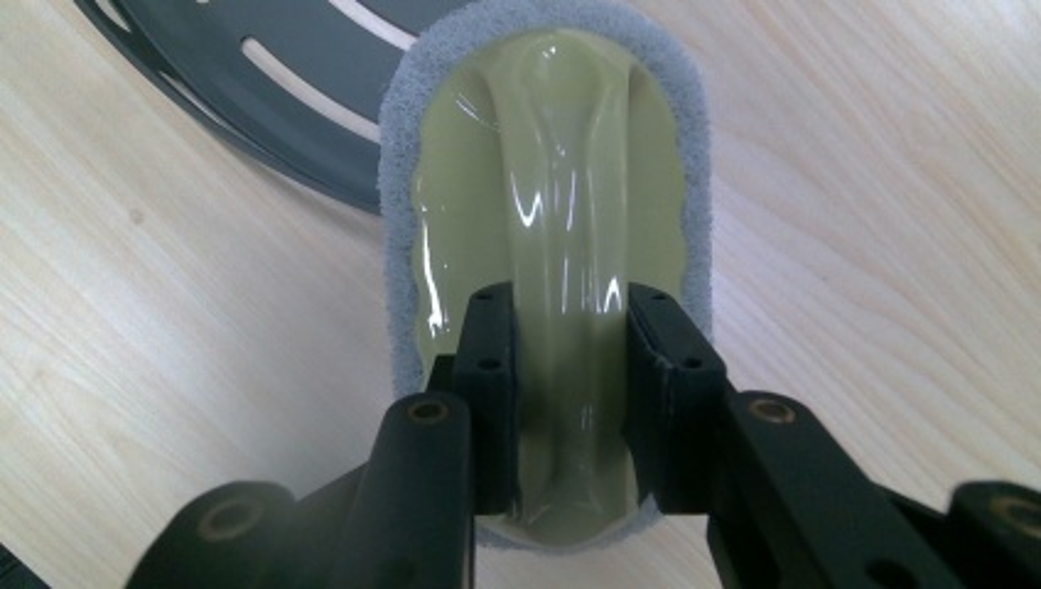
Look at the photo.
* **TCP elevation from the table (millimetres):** 124
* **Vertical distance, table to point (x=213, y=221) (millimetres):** 0
